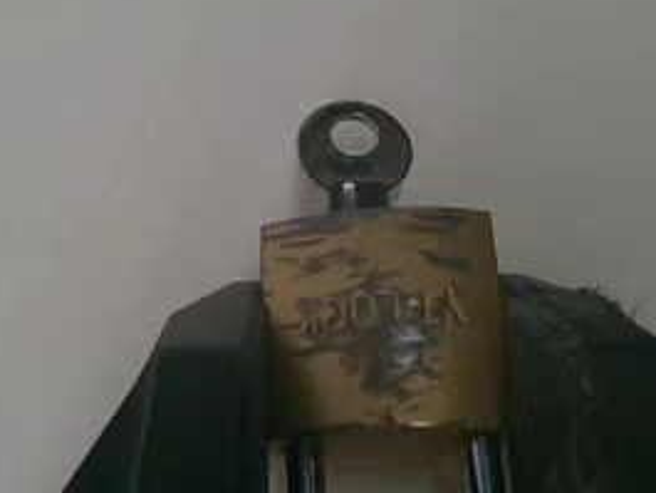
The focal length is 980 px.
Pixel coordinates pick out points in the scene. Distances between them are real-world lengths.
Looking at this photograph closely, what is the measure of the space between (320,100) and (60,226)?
0.037 m

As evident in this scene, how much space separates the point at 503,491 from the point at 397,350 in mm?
16

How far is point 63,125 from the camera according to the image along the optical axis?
12.8 cm

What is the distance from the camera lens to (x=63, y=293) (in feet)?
0.388

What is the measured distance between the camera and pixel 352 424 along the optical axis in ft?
0.287

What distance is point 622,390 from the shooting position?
0.072m

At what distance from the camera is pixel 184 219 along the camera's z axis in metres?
0.120

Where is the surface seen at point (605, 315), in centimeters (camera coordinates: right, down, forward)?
(2.3, 0.6, 8.1)

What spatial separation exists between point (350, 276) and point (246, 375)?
0.020m

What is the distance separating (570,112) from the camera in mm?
122

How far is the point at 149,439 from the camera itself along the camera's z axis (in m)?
0.070

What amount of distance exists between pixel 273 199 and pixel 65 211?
0.027 m

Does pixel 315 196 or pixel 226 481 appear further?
pixel 315 196

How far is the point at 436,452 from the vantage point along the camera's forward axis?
0.094 metres

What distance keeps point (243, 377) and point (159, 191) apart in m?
0.052

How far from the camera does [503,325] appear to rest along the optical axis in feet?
0.301

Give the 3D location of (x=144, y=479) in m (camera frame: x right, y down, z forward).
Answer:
(-0.013, 0.016, 0.067)

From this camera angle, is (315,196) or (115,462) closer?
(115,462)

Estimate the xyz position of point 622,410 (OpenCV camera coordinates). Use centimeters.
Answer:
(2.1, 1.2, 7.0)

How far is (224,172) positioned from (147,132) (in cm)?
1.2
